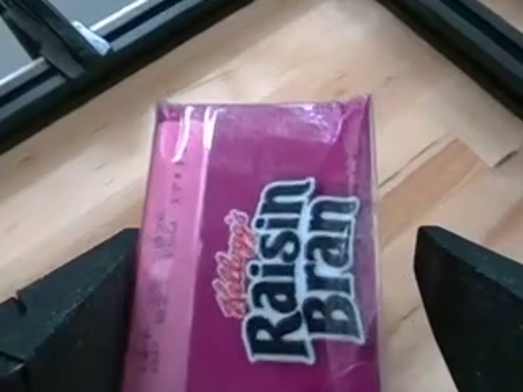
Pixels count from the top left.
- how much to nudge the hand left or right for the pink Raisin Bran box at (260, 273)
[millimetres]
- left: 7 mm
